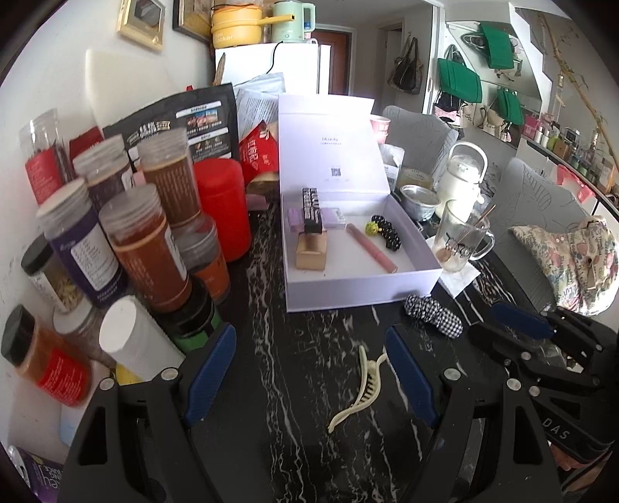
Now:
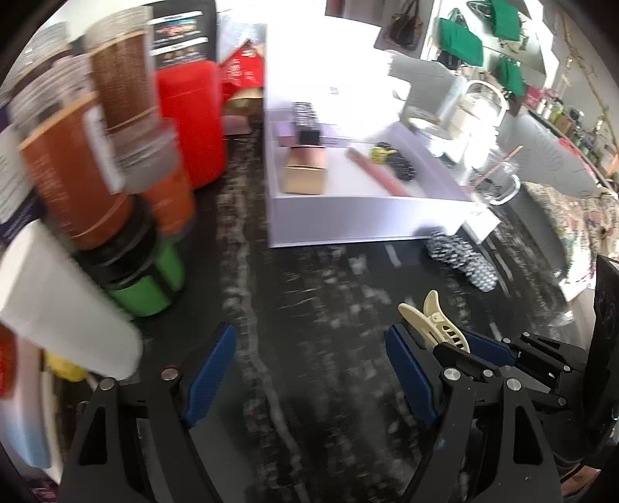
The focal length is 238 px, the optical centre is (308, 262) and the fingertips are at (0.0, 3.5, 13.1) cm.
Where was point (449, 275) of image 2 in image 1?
[421, 327]
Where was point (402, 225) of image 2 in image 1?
[383, 293]
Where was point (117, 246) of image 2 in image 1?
[183, 312]
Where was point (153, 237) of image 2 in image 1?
[208, 307]
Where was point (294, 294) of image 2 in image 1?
[301, 344]
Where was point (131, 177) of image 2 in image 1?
[188, 265]
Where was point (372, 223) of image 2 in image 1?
[359, 294]
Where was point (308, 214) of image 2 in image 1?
[311, 291]
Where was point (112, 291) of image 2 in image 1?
[176, 339]
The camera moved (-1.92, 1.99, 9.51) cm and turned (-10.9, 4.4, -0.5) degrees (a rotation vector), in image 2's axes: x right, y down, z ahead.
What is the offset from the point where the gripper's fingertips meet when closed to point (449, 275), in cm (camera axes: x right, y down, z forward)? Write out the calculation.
Match in image 1: (421, 327)
Lens distortion: too large to triangulate
Depth ≈ 22.5 cm
Right of the camera ≈ 15.3 cm
Down from the camera ≈ 1.4 cm
Offset = (right, down, depth) − fingertips = (15.3, 1.4, 22.5) − (0.0, 3.5, 13.1) = (15.3, -2.1, 9.4) cm
Between the fingers? no
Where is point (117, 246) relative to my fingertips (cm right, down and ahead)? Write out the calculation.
Match in image 1: (183, 312)
Lens distortion: too large to triangulate
Depth ≈ 11.4 cm
Right of the camera ≈ -12.1 cm
Down from the camera ≈ -1.0 cm
Offset = (right, down, depth) − fingertips = (-12.1, -1.0, 11.4) − (0.0, 3.5, 13.1) = (-12.1, -4.5, -1.7) cm
Between the fingers? no
